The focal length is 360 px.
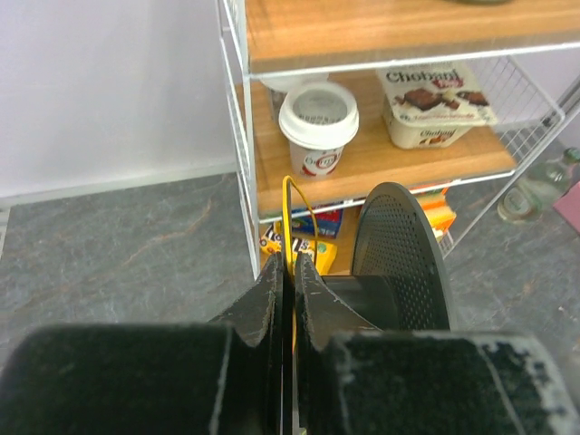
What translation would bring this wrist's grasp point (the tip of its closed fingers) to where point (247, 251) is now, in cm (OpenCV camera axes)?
(-7.7, 3.6, 44.5)

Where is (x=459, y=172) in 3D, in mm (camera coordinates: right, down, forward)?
(175, -49, 379)

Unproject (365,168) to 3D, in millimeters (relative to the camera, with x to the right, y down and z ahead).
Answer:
(74, -53, 376)

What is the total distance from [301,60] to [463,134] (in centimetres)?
27.7

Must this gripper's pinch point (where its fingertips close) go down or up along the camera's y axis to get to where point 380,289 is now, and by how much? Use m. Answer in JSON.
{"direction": "down", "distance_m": 0.024}

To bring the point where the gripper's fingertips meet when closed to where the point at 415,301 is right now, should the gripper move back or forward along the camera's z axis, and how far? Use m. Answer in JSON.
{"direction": "forward", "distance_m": 0.035}

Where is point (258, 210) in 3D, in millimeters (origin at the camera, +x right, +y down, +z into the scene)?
(-36, -7, 348)

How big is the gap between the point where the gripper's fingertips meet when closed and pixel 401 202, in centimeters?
8.8

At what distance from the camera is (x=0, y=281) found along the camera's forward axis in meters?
0.547

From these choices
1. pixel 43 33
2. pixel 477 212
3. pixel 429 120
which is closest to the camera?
pixel 429 120

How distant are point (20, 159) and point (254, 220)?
1.587ft

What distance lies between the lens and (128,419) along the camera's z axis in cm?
2.9

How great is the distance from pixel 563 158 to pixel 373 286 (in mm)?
492

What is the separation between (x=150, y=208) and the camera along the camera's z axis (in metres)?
0.627

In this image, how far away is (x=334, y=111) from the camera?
1.017 feet

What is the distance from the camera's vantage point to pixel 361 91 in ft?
1.437

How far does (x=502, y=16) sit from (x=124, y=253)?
57.8 centimetres

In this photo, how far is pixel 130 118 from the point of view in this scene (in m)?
0.562

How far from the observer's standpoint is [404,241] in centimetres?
19.9

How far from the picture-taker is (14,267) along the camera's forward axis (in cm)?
55.9

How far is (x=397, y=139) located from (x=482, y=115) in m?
0.088

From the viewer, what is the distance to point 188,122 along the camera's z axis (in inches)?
23.46

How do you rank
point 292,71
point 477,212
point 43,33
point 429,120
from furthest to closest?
point 477,212
point 43,33
point 429,120
point 292,71

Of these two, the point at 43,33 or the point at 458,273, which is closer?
the point at 43,33

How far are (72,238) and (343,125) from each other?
0.519 m

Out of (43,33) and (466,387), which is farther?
(43,33)

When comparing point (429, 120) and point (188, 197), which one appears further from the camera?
point (188, 197)
